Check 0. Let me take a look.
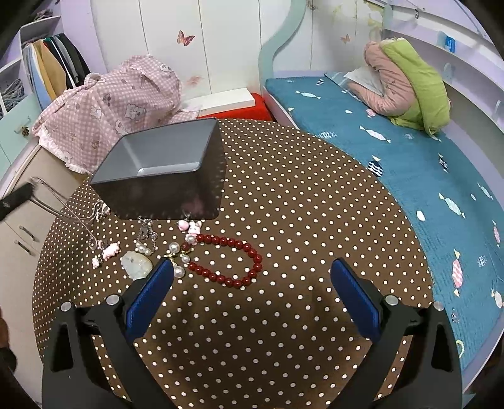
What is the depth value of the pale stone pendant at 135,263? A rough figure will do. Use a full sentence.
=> From where the picture was taken, the pale stone pendant at 135,263 is about 0.16 m away.
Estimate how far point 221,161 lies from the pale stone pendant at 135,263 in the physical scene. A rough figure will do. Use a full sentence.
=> Measured in 3D, the distance from the pale stone pendant at 135,263 to point 221,161 is 0.15 m.
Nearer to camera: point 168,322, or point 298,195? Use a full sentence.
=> In the comparison between point 168,322 and point 298,195, the closer to the camera is point 168,322.
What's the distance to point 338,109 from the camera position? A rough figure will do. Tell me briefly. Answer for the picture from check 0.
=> Point 338,109 has a depth from the camera of 0.90 m.
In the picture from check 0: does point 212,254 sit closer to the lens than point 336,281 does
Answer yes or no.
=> No.
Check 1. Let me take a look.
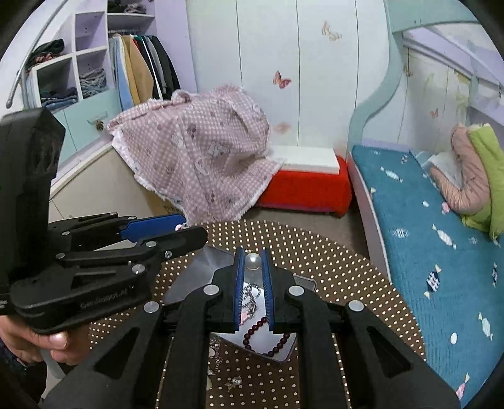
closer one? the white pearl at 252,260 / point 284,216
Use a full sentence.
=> Of point 284,216 and the white pearl at 252,260, the one nearer the lens is the white pearl at 252,260.
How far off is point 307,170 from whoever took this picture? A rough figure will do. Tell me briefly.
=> The depth at point 307,170 is 1.15 m.
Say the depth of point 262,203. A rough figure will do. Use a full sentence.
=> In this image, the depth of point 262,203 is roughly 1.32 m.
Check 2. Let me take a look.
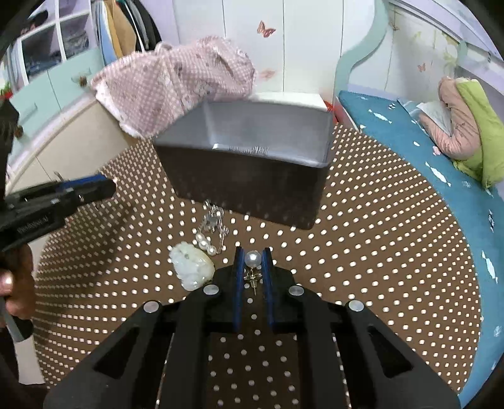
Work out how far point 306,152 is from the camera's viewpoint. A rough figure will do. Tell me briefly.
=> Along the camera's viewing axis, point 306,152 is 0.20 m out.
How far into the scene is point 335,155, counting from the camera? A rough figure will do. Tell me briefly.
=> Measured from the camera, point 335,155 is 0.22 m away.
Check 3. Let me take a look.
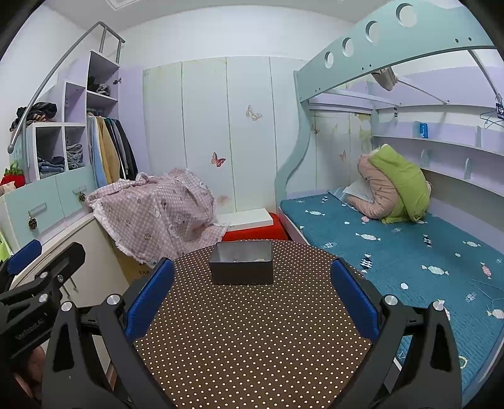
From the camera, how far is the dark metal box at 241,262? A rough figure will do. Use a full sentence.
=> The distance between the lens and the dark metal box at 241,262 is 0.40 m.
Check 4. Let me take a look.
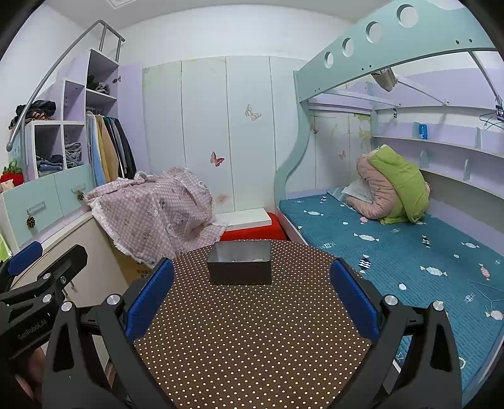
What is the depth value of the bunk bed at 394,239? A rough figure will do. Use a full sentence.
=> The bunk bed at 394,239 is at a depth of 0.95 m.
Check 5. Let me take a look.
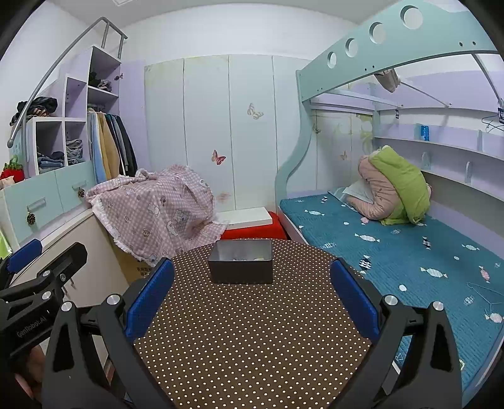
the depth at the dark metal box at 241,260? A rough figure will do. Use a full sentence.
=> In this image, the depth of the dark metal box at 241,260 is roughly 0.40 m.
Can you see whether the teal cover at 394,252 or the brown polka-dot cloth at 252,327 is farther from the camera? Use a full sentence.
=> Comparing the teal cover at 394,252 with the brown polka-dot cloth at 252,327, the object at greater depth is the teal cover.
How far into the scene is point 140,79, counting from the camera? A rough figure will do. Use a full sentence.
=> From the look of it, point 140,79 is 1.23 m from the camera.
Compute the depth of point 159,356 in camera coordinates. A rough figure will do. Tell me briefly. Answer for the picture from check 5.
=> The depth of point 159,356 is 0.23 m.
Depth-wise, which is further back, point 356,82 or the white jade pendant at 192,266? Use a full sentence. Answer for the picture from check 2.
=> Of the two, point 356,82 and the white jade pendant at 192,266, the farther is point 356,82.
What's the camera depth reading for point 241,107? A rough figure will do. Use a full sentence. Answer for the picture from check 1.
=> Relative to the camera, point 241,107 sits at a depth of 1.00 m.
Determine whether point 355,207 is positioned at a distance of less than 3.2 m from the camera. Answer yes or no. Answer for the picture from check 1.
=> Yes.
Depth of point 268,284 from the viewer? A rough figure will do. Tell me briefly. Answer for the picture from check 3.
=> The camera sees point 268,284 at a depth of 0.42 m.
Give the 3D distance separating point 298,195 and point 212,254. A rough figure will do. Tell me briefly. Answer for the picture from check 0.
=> The distance separating point 298,195 and point 212,254 is roughly 0.11 m.
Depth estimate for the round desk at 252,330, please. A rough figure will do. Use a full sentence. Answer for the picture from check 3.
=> The estimated depth of the round desk at 252,330 from the camera is 0.30 m.
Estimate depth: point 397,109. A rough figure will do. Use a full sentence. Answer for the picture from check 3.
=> From the look of it, point 397,109 is 1.29 m from the camera.
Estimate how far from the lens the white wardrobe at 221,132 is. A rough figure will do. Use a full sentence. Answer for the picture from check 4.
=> The white wardrobe at 221,132 appears at a camera distance of 1.57 m.
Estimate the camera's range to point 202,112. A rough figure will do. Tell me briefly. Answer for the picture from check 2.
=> The camera sees point 202,112 at a depth of 0.20 m.
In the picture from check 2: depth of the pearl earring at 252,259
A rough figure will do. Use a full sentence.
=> Along the camera's viewing axis, the pearl earring at 252,259 is 0.13 m out.
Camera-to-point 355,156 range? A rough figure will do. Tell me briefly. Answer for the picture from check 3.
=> Point 355,156 is at a depth of 1.78 m.
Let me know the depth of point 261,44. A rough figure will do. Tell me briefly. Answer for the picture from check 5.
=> Along the camera's viewing axis, point 261,44 is 1.34 m out.
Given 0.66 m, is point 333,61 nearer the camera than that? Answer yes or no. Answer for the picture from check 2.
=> No.
